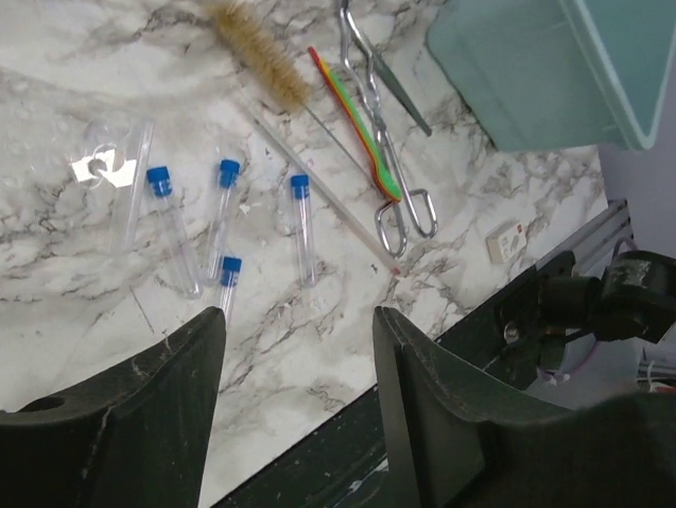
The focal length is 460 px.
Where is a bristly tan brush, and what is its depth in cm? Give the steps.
Location: (242, 34)
Edge pixels: (245, 64), (274, 41)
Size in pixels = √((274 − 245)² + (64 − 41)²) = 37 px
True size ≈ 2.6 cm
Distance = focal length × true size / size in pixels = 460 × 2.6 / 37 = 32.3 cm
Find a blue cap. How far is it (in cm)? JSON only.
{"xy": [230, 168], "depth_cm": 30.4}
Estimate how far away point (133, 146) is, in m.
0.274
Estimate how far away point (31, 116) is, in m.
0.242
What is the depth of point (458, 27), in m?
0.414
